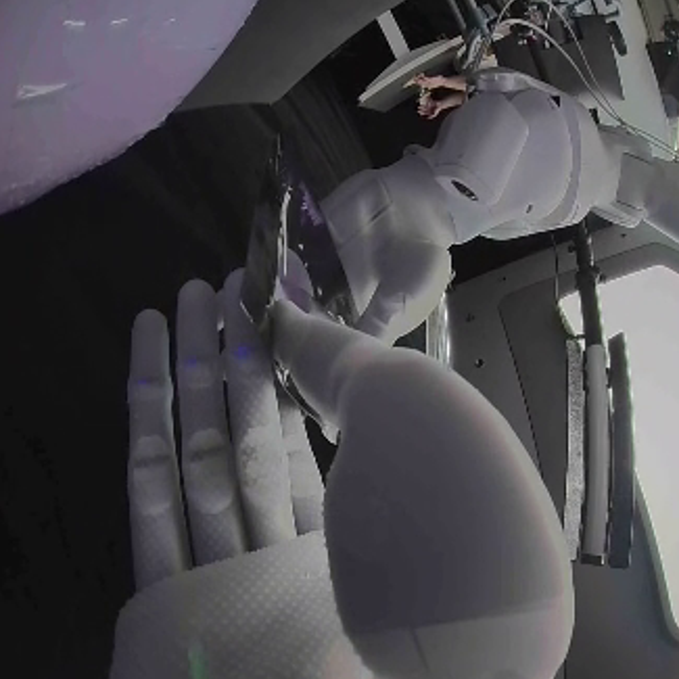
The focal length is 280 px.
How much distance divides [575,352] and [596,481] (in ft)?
0.737

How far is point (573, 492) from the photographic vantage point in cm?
37.2

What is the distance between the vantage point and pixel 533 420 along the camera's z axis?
4.740 feet

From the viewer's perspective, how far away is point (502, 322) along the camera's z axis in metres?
2.165

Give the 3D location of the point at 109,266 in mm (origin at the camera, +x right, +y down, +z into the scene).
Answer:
(-494, -148, 490)

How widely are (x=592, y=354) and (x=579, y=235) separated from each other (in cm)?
23.7

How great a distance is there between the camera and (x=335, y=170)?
1823 mm

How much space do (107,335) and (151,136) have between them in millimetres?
507

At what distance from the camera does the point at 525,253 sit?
8.348 feet

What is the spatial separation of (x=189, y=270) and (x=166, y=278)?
7.5cm

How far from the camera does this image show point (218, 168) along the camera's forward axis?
0.863 m

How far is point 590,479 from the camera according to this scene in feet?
1.204

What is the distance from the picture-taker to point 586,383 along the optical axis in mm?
440

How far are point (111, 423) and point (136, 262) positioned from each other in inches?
11.74

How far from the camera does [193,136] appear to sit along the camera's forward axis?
790 millimetres

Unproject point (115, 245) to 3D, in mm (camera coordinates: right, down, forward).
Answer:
(-497, -190, 510)

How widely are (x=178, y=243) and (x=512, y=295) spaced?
2.593 m

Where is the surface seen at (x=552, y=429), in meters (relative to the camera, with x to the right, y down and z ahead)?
(1.264, 0.377, 1.329)
